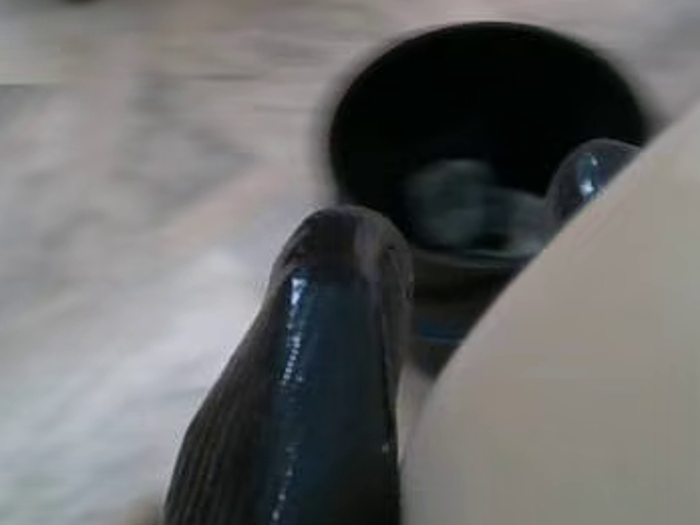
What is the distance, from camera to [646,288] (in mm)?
89

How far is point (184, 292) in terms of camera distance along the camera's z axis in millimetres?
963

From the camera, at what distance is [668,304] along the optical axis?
87 mm

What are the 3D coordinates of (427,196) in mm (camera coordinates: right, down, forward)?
(86, -75, 904)

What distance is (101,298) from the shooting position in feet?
3.202

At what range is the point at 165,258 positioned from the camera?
99.3cm

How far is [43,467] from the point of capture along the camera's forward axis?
34.67 inches

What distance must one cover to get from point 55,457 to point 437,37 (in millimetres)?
595

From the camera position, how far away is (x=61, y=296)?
3.225 ft

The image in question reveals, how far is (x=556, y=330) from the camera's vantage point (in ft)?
0.303

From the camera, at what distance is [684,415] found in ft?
0.269

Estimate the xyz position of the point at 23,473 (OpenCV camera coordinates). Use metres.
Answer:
(-0.348, 0.224, 0.880)

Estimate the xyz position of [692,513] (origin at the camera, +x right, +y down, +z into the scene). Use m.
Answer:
(0.033, 0.024, 0.078)
